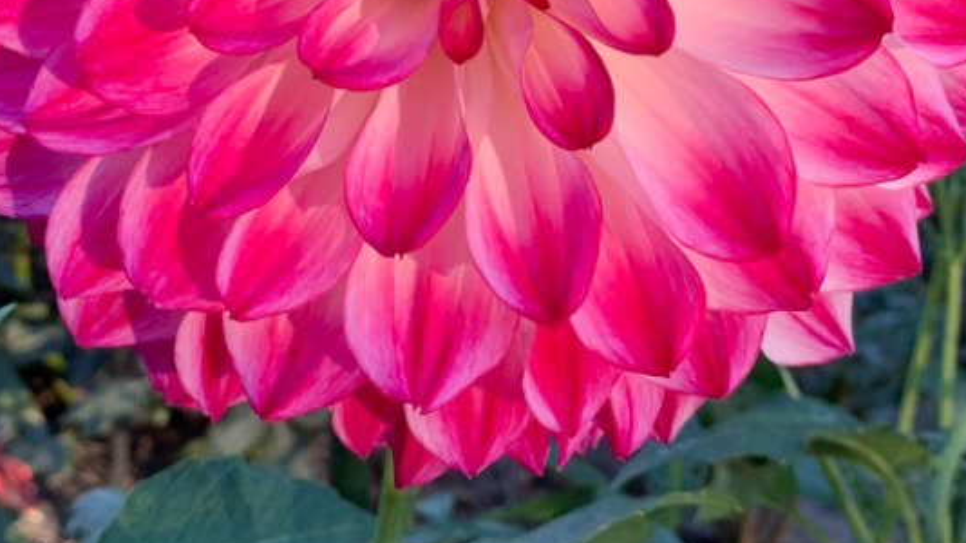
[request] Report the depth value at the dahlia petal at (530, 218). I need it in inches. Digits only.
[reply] 16.8
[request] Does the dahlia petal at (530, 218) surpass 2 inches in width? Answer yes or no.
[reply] no
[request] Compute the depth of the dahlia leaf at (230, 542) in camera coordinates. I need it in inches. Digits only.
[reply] 20.9
